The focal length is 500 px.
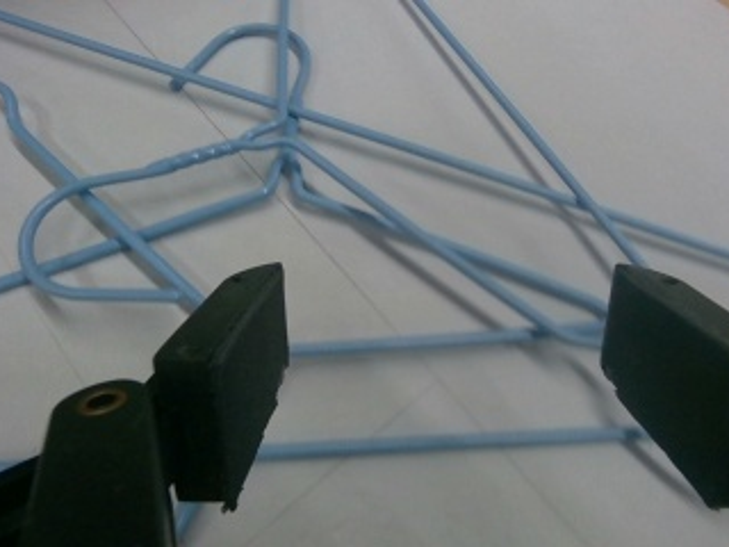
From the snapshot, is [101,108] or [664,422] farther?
[101,108]

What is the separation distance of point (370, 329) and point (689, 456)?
118 millimetres

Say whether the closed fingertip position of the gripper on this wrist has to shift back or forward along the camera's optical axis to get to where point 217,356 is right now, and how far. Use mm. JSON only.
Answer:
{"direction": "back", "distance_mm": 43}

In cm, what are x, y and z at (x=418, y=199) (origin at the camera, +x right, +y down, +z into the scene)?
(2.3, -3.1, 20.7)

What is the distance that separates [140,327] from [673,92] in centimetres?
27.5

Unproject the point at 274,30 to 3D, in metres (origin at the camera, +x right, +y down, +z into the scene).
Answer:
(-0.043, -0.118, 0.244)

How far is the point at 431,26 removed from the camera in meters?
0.256

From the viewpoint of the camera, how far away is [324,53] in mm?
241

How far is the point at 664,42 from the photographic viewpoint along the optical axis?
0.266 metres

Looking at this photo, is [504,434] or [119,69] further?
[119,69]

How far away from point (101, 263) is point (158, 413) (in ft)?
0.450

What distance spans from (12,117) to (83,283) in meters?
0.075

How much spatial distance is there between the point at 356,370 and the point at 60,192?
0.426 ft

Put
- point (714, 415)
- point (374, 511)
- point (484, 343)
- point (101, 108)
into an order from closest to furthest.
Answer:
point (714, 415) → point (374, 511) → point (484, 343) → point (101, 108)

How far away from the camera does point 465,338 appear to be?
0.181 meters

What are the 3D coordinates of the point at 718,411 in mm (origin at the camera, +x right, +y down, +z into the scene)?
(51, 20, 67)

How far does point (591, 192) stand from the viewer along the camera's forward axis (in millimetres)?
216

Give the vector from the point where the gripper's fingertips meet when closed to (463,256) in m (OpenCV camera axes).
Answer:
(0.023, -0.013, 0.084)

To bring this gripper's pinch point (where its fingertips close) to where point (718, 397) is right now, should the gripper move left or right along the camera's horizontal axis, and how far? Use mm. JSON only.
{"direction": "right", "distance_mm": 34}

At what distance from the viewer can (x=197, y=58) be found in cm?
23.0

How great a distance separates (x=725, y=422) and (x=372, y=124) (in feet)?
0.614

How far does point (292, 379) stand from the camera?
0.171 metres

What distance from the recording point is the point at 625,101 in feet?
0.797

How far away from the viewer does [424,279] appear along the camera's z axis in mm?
191

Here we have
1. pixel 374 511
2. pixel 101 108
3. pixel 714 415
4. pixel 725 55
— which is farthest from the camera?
pixel 725 55

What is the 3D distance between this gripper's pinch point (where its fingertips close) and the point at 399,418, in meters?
0.070
